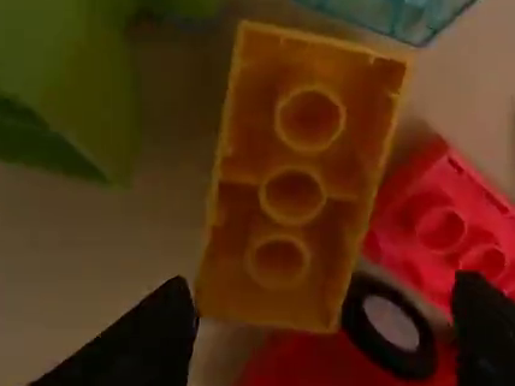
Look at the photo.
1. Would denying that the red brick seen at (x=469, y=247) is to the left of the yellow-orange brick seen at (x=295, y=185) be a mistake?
no
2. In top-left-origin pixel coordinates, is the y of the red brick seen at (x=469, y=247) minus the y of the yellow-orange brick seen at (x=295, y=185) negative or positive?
positive
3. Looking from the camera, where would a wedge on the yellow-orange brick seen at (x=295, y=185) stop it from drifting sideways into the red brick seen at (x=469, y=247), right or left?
right
